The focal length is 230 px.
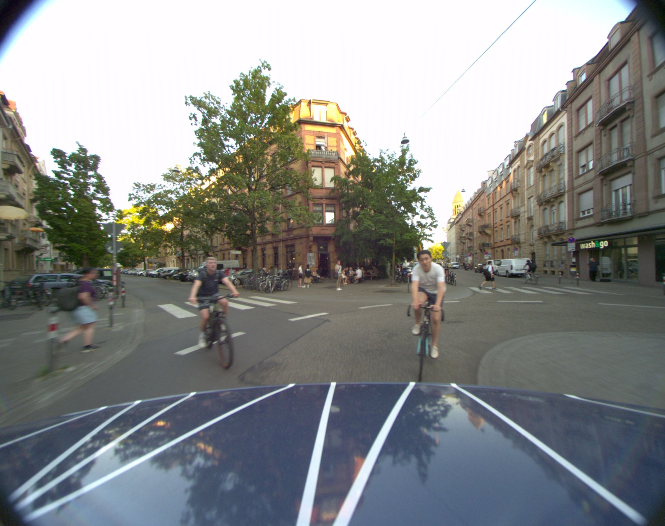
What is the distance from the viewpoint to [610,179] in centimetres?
1631

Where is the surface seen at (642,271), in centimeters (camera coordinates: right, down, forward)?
(1834, 37, 1389)

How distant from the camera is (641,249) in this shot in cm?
1393

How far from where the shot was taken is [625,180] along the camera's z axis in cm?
1533

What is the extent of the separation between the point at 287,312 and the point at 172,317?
3.98 metres

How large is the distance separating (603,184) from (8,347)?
98.6 ft

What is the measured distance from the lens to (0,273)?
19269mm

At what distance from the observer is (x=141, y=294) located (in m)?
16.3

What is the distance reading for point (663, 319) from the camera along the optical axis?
6474 millimetres

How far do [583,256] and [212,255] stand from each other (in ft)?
157

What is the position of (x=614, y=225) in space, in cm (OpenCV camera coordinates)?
(1926, -275, 1603)

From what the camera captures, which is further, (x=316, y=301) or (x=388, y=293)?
(x=388, y=293)

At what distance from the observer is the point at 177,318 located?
25.9 feet

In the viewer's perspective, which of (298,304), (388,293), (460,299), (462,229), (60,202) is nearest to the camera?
(298,304)

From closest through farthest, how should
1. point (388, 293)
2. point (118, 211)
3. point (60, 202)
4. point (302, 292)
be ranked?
point (388, 293) → point (302, 292) → point (60, 202) → point (118, 211)

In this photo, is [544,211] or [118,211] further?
[544,211]

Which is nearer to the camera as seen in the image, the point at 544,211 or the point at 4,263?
the point at 4,263

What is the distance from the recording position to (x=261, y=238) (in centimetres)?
2915

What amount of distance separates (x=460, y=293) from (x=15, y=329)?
693 inches

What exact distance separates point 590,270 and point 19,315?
103ft

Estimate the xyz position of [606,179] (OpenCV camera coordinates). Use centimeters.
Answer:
(1936, -611, 1658)

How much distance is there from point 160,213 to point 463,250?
71845 mm

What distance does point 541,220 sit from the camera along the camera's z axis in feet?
83.1
